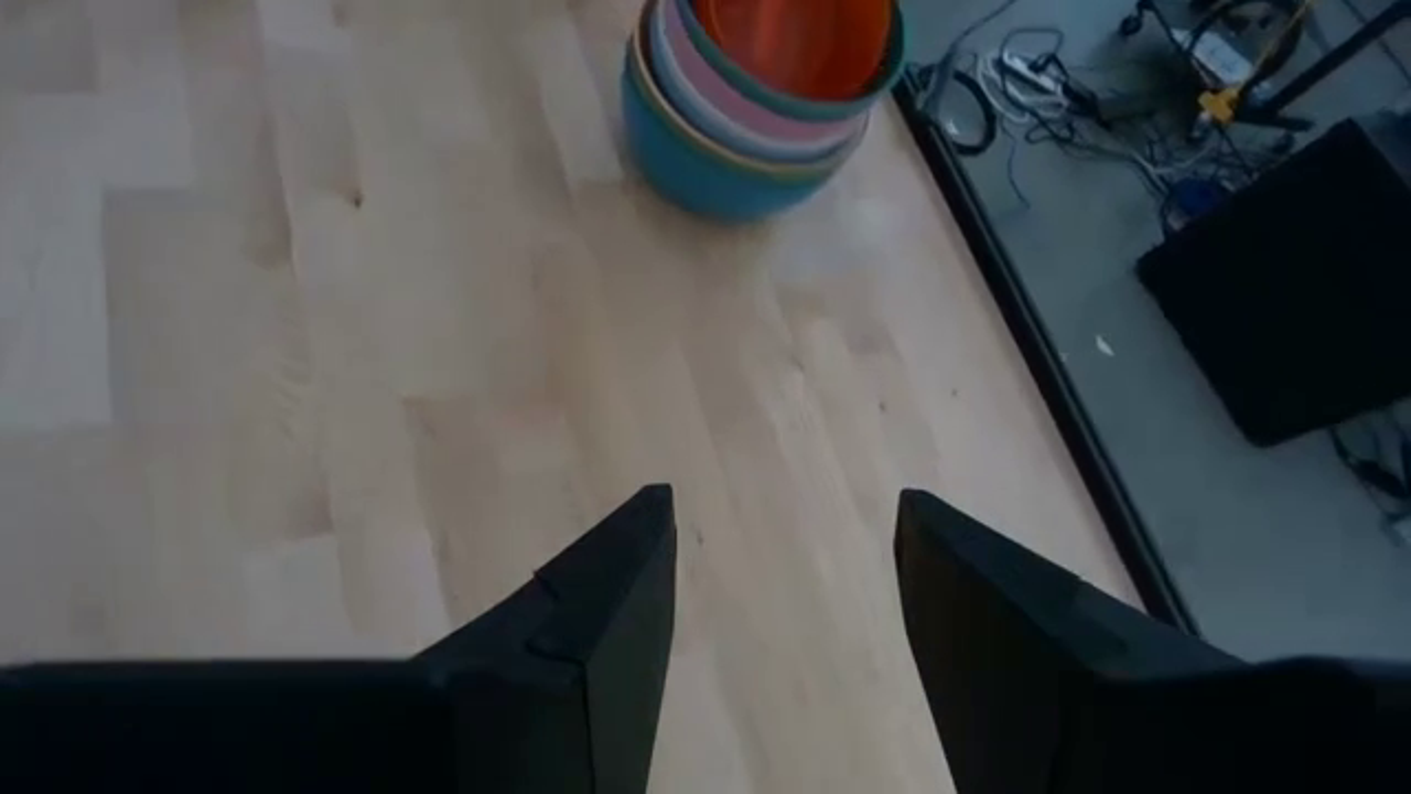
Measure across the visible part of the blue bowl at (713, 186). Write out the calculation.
Physical size ≈ 13.3 cm
Edge pixels: (622, 98), (784, 208)
Size in the image = √((784 − 622)² + (208 − 98)²) = 196 px
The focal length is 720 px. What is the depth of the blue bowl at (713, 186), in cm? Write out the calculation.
Depth = focal length × physical size ÷ size in the image = 720 × 13.3 ÷ 196 = 48.9 cm
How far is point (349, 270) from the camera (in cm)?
41.7
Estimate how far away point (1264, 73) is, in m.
2.270
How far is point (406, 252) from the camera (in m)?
0.435
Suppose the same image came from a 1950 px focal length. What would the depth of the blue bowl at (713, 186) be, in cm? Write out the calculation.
Depth = focal length × physical size ÷ size in the image = 1950 × 13.3 ÷ 196 = 132.3 cm
